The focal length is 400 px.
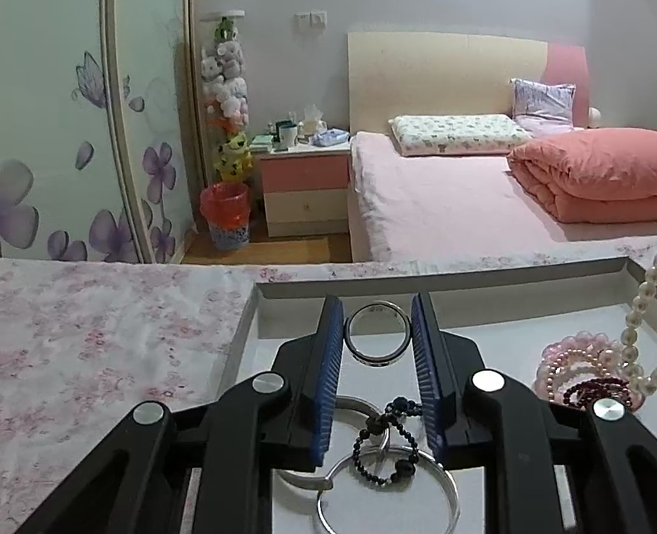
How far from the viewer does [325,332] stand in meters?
0.11

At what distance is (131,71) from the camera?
1.34 metres

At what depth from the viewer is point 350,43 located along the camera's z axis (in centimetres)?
188.3

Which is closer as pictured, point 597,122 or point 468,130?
point 468,130

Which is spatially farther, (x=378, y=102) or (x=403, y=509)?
(x=378, y=102)

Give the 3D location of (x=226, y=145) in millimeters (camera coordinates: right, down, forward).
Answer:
(-554, -627, 2010)

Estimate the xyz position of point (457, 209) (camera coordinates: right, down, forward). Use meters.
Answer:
(0.419, -0.182, 1.237)

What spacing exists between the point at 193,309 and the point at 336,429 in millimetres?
174

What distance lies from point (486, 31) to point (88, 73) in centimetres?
203.6

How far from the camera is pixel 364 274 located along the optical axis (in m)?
0.37

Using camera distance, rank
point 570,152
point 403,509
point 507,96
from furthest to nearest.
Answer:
1. point 507,96
2. point 570,152
3. point 403,509

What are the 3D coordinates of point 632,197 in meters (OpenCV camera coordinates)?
(0.958, -0.189, 0.983)

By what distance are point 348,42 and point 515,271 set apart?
198.9 cm

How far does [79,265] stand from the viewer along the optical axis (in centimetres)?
40.9

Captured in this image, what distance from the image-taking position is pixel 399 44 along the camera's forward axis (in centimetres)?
187.3

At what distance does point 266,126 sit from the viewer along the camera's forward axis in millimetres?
2147

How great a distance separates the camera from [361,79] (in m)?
1.96

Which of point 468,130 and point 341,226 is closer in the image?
point 468,130

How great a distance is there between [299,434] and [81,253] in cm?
134.8

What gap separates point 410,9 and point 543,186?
4.307ft

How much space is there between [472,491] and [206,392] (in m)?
0.17

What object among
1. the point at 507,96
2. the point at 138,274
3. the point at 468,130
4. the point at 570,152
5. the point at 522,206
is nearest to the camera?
the point at 138,274

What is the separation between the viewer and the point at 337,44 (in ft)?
6.32
